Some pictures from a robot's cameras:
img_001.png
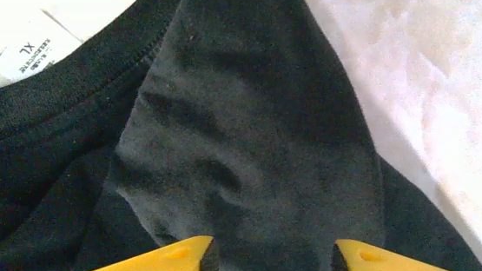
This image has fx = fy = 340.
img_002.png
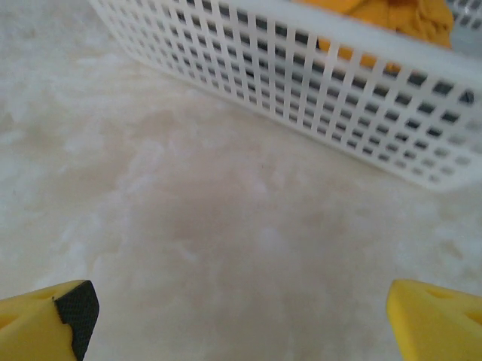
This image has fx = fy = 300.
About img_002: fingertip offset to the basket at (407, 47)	right: 0.06 metres, then up: 0.07 metres, then forward: 0.05 metres
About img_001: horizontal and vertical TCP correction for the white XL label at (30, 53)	left: 0.10 metres, then up: 0.04 metres
